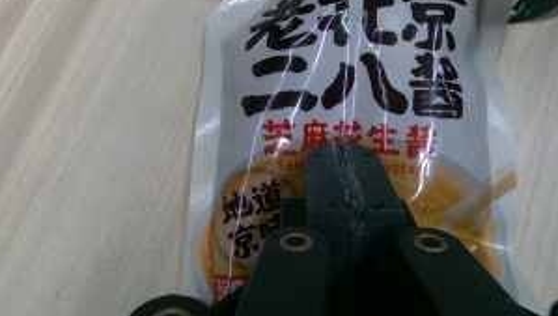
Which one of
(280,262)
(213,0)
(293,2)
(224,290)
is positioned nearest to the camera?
(280,262)

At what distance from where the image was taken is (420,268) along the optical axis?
6.1 centimetres

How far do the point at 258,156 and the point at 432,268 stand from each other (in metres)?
0.049

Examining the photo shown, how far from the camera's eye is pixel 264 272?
2.44 inches

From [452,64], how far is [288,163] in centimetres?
5.1

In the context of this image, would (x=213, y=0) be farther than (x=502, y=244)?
Yes

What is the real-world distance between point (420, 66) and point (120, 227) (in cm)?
9.0

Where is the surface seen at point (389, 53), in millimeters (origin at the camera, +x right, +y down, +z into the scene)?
(28, -26, 100)

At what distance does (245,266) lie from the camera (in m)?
0.086

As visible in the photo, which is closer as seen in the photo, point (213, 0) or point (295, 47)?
point (295, 47)

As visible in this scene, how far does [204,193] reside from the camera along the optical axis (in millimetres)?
115

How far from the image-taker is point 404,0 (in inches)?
3.99

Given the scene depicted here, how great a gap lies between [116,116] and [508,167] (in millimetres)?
116

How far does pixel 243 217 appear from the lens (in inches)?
3.56

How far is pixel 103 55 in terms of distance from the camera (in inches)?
4.99

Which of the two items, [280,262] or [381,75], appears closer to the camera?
[280,262]

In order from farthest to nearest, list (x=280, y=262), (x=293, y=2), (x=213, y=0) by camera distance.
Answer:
1. (x=213, y=0)
2. (x=293, y=2)
3. (x=280, y=262)

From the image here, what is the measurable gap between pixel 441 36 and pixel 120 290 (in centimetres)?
10.6

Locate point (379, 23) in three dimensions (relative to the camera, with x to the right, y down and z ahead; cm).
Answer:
(2.6, -3.4, 10.1)

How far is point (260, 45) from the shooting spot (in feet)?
0.354

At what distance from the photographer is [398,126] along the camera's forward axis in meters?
0.099

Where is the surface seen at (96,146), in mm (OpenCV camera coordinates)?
(-52, -3, 119)
